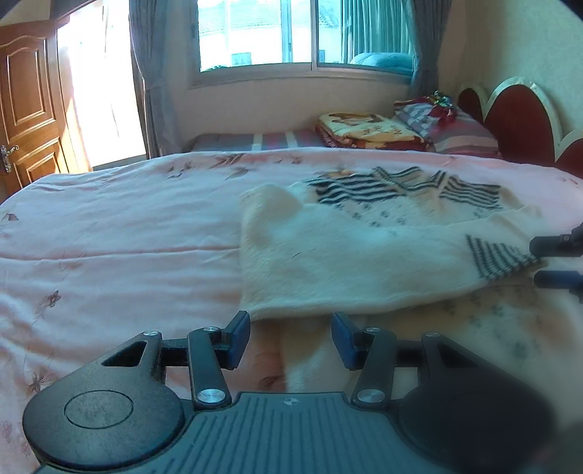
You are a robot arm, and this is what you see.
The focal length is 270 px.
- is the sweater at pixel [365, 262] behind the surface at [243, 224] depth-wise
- Nope
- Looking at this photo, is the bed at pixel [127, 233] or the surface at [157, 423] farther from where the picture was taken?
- The bed at pixel [127, 233]
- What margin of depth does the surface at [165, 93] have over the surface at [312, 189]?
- 1.116 metres
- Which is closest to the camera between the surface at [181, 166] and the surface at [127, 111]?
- The surface at [181, 166]
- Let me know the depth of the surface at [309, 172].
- 0.418 metres
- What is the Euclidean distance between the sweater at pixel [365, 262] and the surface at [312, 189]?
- 0.151 metres
